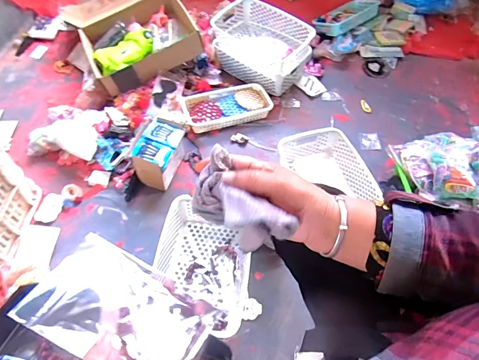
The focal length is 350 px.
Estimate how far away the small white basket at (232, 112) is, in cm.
107.8
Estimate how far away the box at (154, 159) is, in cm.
92.1
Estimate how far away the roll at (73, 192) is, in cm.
90.1
